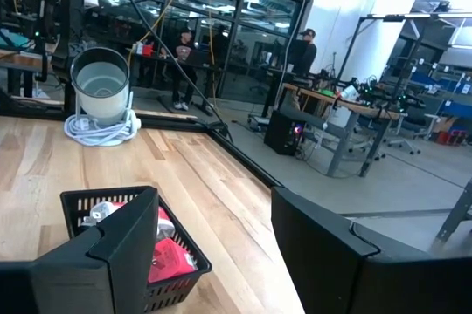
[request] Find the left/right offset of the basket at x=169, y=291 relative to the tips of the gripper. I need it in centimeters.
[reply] left 3 cm
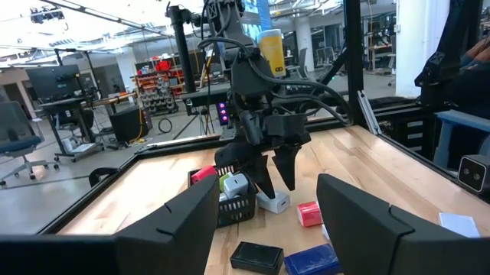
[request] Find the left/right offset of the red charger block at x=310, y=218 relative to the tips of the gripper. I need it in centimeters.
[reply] right 8 cm
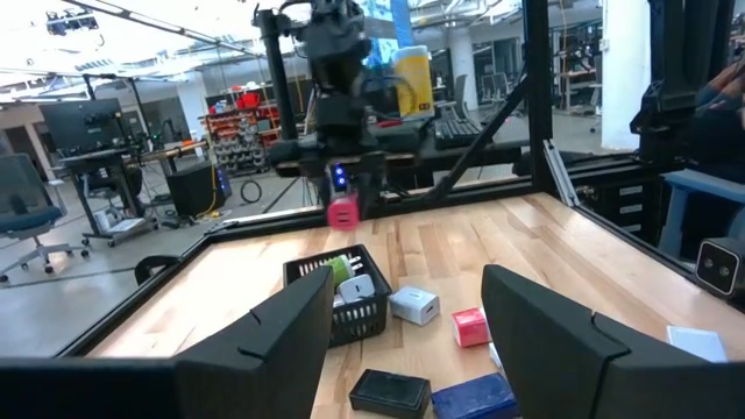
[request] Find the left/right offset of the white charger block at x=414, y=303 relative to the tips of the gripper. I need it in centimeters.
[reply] right 3 cm
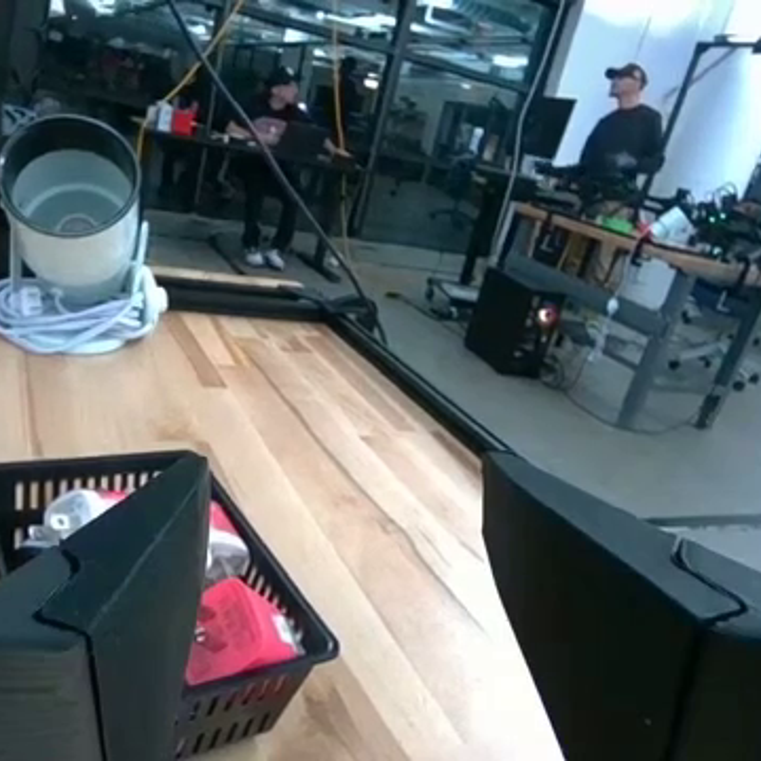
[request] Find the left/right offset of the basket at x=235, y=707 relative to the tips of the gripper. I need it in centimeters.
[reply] left 3 cm
